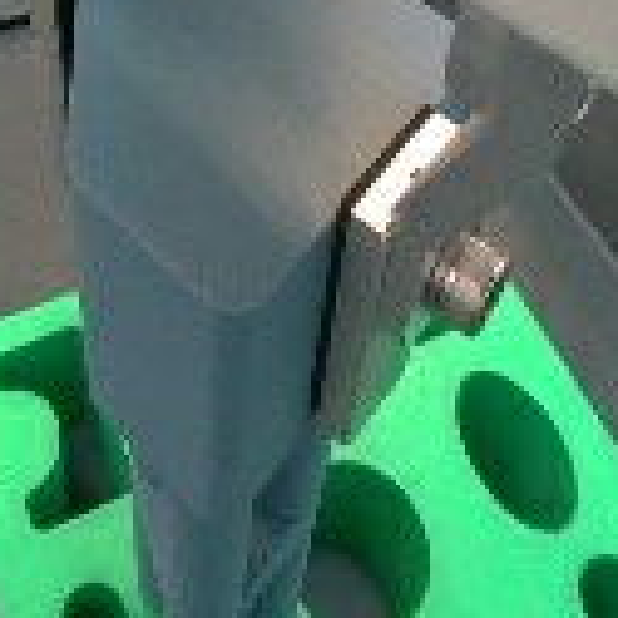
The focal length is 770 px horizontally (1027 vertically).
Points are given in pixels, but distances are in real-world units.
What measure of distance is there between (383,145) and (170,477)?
0.183ft

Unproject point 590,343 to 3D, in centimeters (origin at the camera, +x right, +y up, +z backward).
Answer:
(13.4, -1.4, -40.1)

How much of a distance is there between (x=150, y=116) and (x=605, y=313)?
33.7 cm

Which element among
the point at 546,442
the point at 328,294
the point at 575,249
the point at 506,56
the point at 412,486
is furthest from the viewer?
the point at 575,249

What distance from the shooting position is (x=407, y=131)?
0.129 metres

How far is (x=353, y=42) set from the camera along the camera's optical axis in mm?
139

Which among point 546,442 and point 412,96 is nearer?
point 412,96

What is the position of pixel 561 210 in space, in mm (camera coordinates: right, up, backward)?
(133, 38, -448)

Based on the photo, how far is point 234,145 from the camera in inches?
4.81

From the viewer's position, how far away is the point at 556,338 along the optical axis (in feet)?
1.310

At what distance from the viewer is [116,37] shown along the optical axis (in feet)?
0.436

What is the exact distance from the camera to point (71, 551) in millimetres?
243

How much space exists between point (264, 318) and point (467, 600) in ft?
0.582

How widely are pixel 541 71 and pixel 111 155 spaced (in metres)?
0.061

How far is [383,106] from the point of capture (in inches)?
5.13

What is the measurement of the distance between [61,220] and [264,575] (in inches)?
9.26

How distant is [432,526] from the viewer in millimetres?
274

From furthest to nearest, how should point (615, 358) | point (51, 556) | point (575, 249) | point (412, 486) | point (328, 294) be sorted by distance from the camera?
point (575, 249)
point (615, 358)
point (412, 486)
point (51, 556)
point (328, 294)

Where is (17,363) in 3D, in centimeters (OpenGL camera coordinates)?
(-11.1, -1.5, -28.3)

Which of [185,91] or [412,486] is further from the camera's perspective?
[412,486]

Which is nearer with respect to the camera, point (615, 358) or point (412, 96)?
point (412, 96)

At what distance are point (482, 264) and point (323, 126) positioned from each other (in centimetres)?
2.9

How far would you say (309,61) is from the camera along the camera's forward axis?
13.4cm
